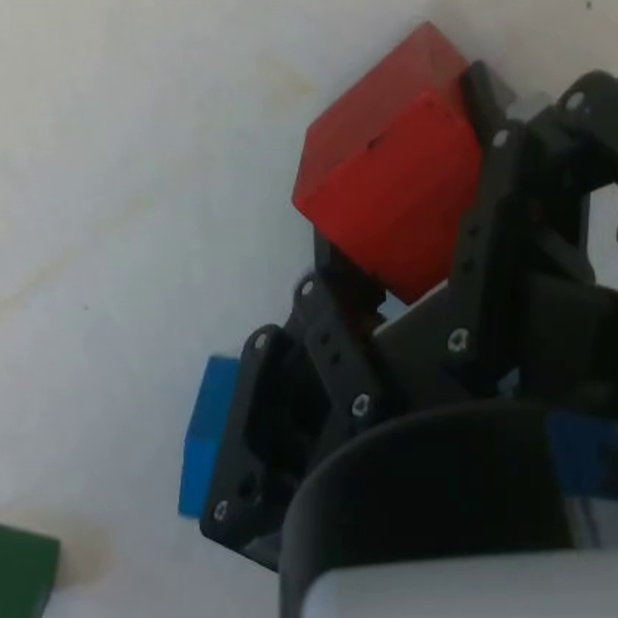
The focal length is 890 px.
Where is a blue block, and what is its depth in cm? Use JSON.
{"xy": [215, 398], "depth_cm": 36.0}
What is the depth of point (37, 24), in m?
0.304
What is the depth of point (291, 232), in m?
0.342
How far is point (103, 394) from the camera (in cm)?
40.4
